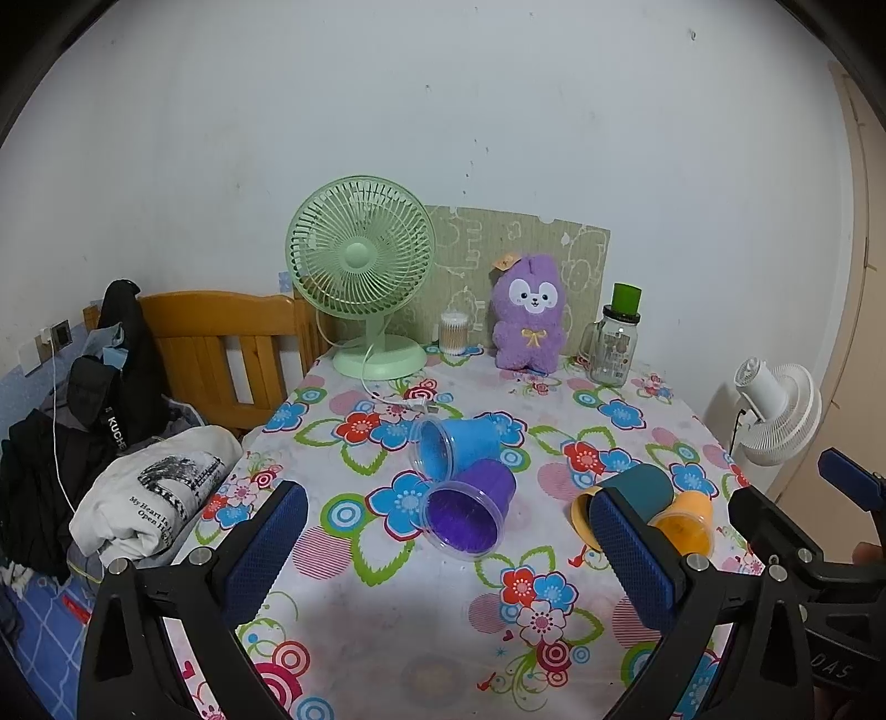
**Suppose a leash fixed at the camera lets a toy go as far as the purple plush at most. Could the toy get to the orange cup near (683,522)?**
yes

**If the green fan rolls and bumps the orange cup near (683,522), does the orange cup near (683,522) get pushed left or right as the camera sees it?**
right

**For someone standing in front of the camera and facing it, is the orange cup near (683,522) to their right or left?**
left

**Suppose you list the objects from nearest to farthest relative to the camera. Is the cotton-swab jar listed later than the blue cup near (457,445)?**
yes

